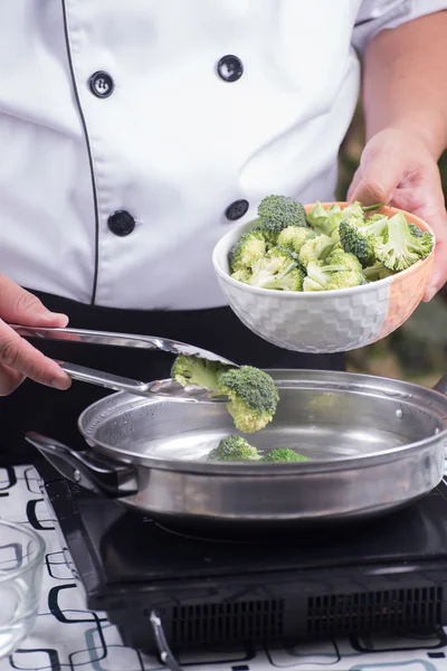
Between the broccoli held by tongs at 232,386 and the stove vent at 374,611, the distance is 19.5 cm.
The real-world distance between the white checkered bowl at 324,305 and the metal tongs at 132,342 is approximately 13.9 cm.
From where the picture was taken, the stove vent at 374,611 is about 94.6 cm away.
